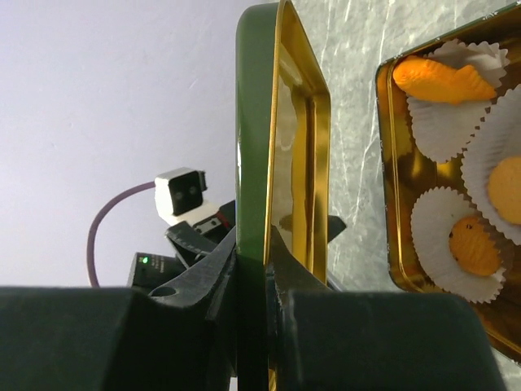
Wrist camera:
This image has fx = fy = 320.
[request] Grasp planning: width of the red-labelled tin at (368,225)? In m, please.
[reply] I don't see any red-labelled tin in this image.
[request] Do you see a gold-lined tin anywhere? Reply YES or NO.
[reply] YES
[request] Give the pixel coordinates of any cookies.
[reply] (440,79)
